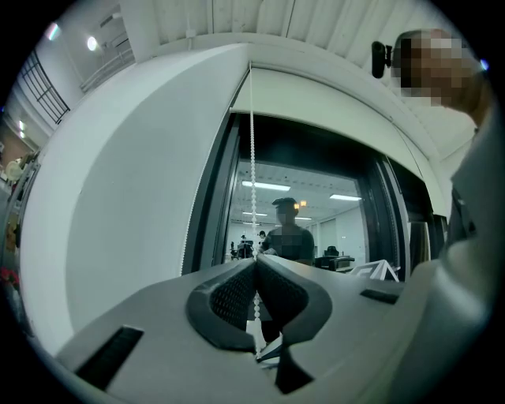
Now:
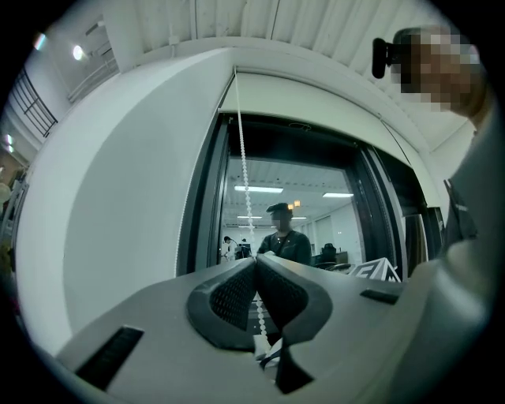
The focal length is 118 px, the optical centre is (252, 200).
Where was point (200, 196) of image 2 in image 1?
[213, 181]
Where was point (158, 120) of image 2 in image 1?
[184, 106]
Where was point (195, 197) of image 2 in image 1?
[209, 182]
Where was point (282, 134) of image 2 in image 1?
[293, 131]
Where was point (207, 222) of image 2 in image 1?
[218, 206]
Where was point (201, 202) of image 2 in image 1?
[214, 187]
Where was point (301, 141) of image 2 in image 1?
[311, 139]
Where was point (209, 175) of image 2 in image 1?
[223, 163]
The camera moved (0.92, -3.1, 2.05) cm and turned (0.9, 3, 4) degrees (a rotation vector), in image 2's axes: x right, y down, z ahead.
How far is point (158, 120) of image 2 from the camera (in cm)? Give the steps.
Match in image 1: (184, 106)
Lens distortion: too large to triangulate
Depth by eye ≈ 15.1 cm
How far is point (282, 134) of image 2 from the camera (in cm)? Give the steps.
Match in image 1: (293, 131)
Lens distortion: too large to triangulate
Depth by eye ≈ 54.5 cm
